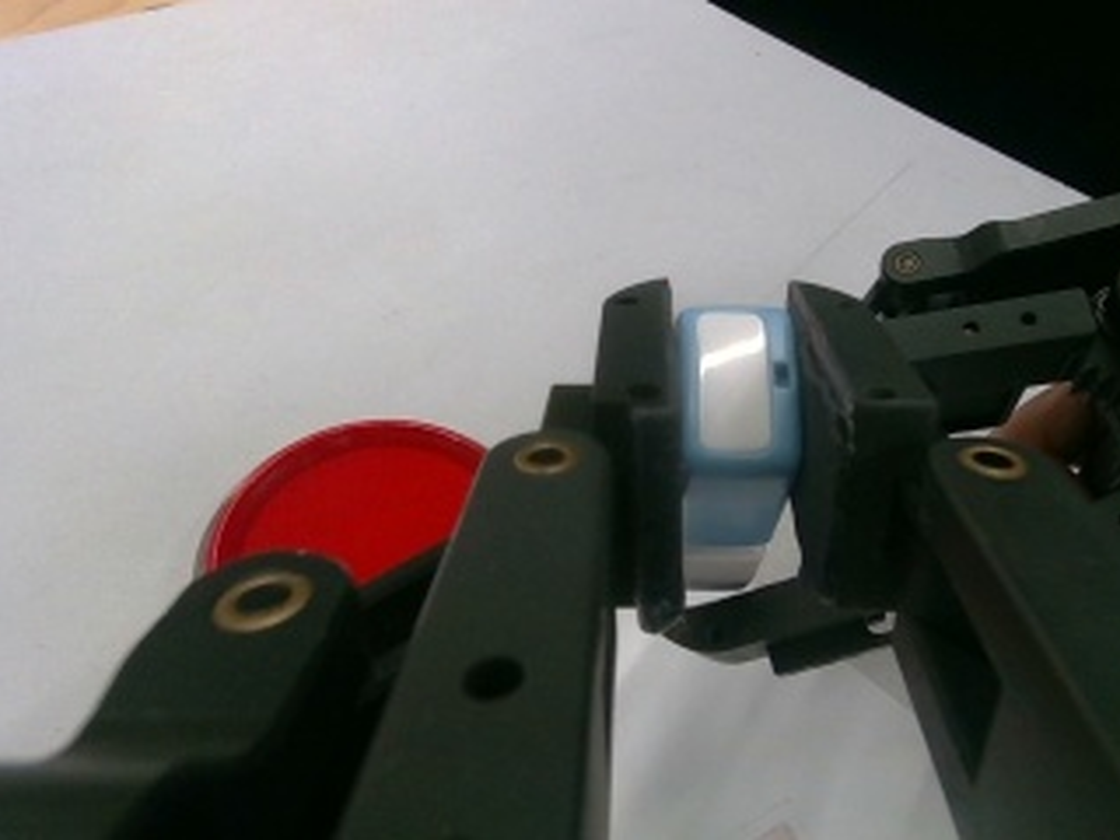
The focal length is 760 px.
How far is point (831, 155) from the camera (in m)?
0.384
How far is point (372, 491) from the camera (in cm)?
19.4
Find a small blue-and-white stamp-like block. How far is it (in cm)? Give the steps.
Position in the image: (740, 365)
Edges: (738, 308), (743, 543)
Apparent size = sqrt((743 - 738)**2 + (543 - 308)**2) = 235 px
Real size ~ 3.4 cm
Distance = focal length * real size / apparent size = 760 * 3.4 / 235 = 11.0 cm
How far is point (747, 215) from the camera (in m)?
0.334
